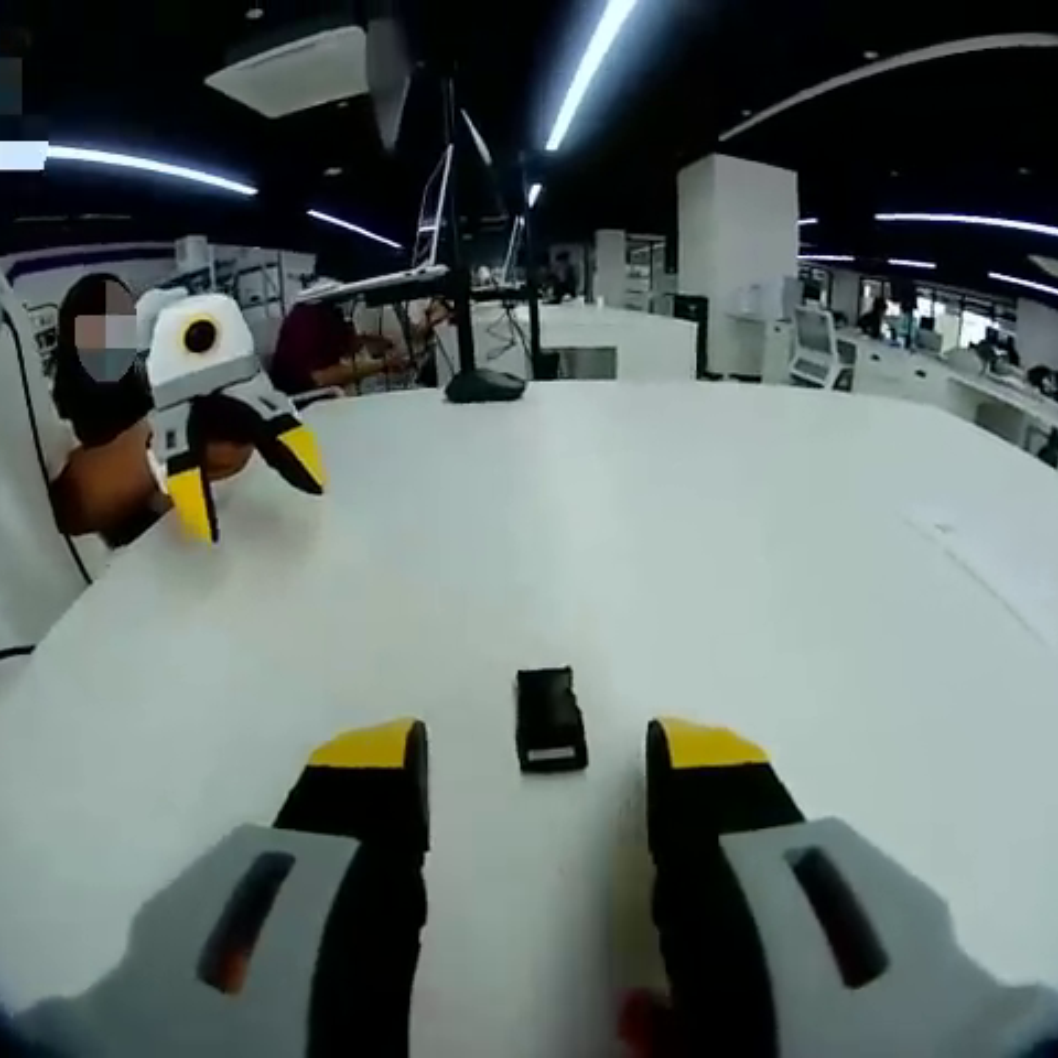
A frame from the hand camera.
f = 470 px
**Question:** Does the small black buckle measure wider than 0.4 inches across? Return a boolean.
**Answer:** true

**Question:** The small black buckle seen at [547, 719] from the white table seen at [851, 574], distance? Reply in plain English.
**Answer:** roughly 7.2 inches

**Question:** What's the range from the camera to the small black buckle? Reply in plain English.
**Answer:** It's about 5.5 inches away.

